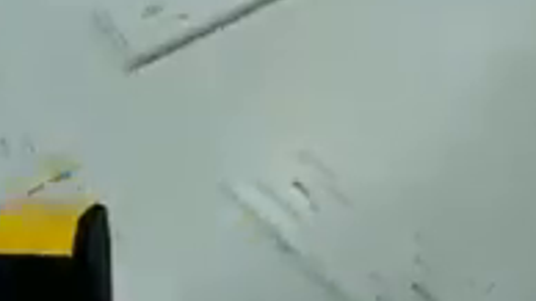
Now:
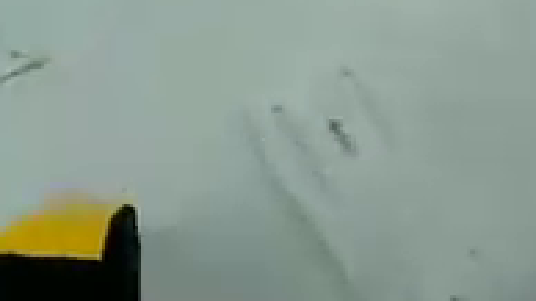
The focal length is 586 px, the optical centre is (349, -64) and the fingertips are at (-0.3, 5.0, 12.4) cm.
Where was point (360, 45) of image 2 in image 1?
[318, 134]
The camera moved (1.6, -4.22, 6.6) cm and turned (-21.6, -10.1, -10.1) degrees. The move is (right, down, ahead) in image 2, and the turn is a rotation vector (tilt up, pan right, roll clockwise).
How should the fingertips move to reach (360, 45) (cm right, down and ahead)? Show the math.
In image 1: (318, 134)
Lens distortion: small
Without the rotation = (318, 134) rotated by (21.6, 10.1, 10.1) degrees = (408, -92)
Parallax in y = -92 − 45 = -137 px
Pixels from centre = -92 − (-64) = -28 px
Depth = (focal length × move down − pixels from centre × move ahead) ÷ parallax = (586 × (-4.22) − (-28) × 6.6) ÷ (-137) = (-2472.92 − (-184.8)) ÷ (-137) = -2288.12 ÷ (-137) = 16.7 cm
Right of the camera = (x − centre x) × depth ÷ focal length = (360 − 349) × 16.7 ÷ 586 = 0.3 cm
Down from the camera = (y − centre y) × depth ÷ focal length = (45 − (-64)) × 16.7 ÷ 586 = 3.1 cm
Offset = (right, down, depth) − fingertips = (0.3, 3.1, 16.7) − (-0.3, 5.0, 12.4) = (0.6, -1.9, 4.3) cm
Between the fingers? no
